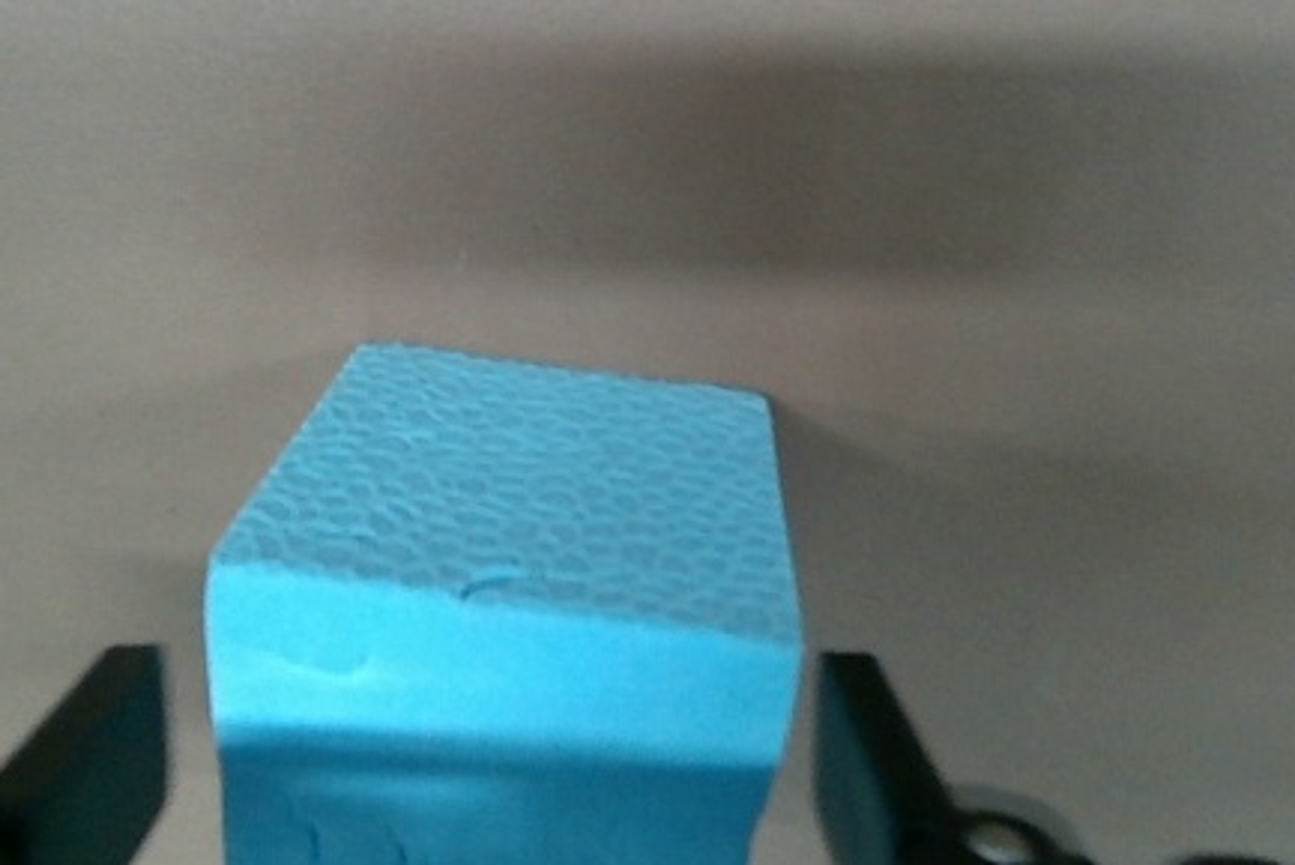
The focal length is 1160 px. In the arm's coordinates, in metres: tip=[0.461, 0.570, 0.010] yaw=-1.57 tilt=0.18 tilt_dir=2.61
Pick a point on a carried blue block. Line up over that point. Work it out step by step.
Carried blue block: at (497, 689)
Going straight down, the gripper lands at: (502, 683)
Offset right in the image ~ 0.006 m
Offset up in the image ~ 0.026 m
Image right, in the arm's axes = (cos(yaw), sin(yaw)) = (cos(-1.57), sin(-1.57)) = (0.001, -1.000)
Image up, in the arm's axes = (-sin(yaw), cos(yaw)) = (1.000, 0.001)
Move = offset right * image right + offset up * image up = 0.006 * (0.001, -1.000) + 0.026 * (1.000, 0.001) = (0.026, -0.006) m
Target = tip + move = (0.461, 0.570) + (0.026, -0.006) = (0.487, 0.564) m
Length of the move = sqrt(0.026**2 + (-0.006)**2) = 0.027 m
Lined up before moving (within 0.02 m)? 0.027 >= 0.02, so no
